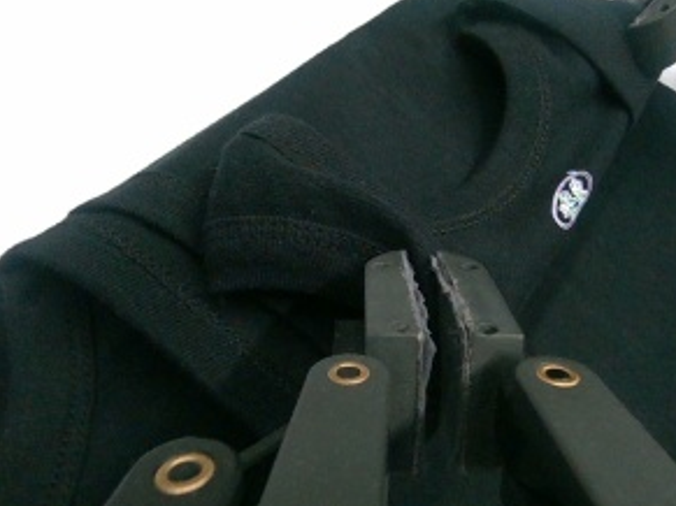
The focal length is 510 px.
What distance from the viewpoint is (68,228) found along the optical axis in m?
0.111

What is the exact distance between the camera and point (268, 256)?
11.1 cm

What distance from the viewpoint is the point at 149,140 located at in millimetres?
177

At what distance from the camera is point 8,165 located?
16.1cm

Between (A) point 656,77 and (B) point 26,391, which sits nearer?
(B) point 26,391

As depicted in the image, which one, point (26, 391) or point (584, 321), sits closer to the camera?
point (26, 391)

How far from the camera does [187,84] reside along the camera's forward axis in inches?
7.68

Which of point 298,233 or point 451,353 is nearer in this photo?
point 451,353

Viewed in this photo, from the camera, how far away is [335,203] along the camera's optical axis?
11.2 centimetres

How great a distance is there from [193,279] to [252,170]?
0.027m

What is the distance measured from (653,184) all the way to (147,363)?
233 millimetres

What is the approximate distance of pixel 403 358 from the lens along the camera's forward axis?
78 millimetres

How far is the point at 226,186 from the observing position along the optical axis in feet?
0.372

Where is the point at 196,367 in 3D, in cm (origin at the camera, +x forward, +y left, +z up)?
(10.3, 2.8, -2.3)

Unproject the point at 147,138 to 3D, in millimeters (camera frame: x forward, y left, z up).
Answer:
(177, 64, 39)

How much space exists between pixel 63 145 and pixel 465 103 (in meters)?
0.145

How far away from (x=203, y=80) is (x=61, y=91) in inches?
1.88

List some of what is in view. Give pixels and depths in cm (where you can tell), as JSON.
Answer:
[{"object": "black shirt", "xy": [372, 158]}, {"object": "small white label", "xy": [572, 200], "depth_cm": 17.4}]
